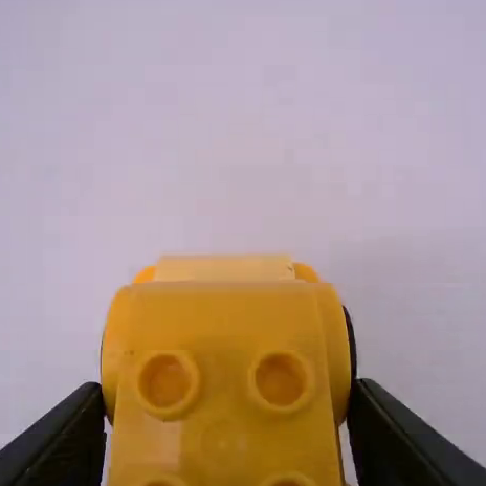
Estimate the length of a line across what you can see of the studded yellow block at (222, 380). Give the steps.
True size ≈ 4.7 cm
Endpoints: (103, 380), (348, 380)
Apparent size = 348 - 103 = 245 px
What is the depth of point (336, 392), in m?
0.079
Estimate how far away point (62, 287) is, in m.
0.185
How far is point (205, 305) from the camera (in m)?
0.077
